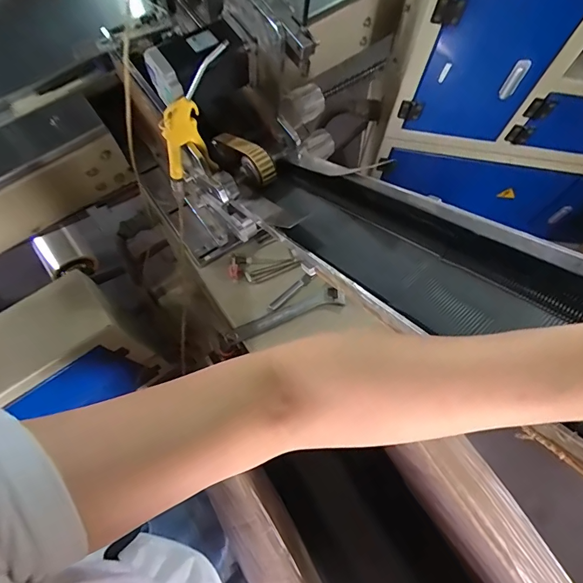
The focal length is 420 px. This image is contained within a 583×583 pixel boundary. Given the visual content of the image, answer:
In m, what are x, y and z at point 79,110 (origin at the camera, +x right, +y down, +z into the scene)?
(-0.389, -0.331, 0.763)

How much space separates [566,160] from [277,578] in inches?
42.71

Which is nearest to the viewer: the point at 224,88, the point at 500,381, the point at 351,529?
the point at 500,381

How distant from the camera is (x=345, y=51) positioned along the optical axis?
110.7 cm

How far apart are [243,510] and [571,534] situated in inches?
64.07

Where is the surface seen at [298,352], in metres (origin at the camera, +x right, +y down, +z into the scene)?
(0.005, 0.043, 0.291)

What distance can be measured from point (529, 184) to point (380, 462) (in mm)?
829

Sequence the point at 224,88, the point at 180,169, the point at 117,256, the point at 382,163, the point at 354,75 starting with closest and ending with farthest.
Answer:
the point at 224,88, the point at 180,169, the point at 382,163, the point at 117,256, the point at 354,75

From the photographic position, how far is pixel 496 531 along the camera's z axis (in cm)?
57.0

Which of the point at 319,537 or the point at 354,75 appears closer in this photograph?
the point at 319,537

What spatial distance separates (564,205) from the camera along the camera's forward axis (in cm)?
116.0

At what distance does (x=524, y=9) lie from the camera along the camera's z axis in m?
0.710

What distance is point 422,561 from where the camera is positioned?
36.20 inches

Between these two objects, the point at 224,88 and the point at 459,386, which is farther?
the point at 224,88

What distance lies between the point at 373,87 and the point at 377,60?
0.121m

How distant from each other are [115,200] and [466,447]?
1090 millimetres

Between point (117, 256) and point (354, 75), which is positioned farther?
point (354, 75)

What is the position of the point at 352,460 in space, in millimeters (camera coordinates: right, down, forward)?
(151, 414, 1022)

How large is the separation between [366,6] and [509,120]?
450mm

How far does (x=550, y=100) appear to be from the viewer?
2.845ft

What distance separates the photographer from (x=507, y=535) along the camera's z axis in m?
0.577

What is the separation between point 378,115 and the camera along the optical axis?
47.38 inches

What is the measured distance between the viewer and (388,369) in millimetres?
269
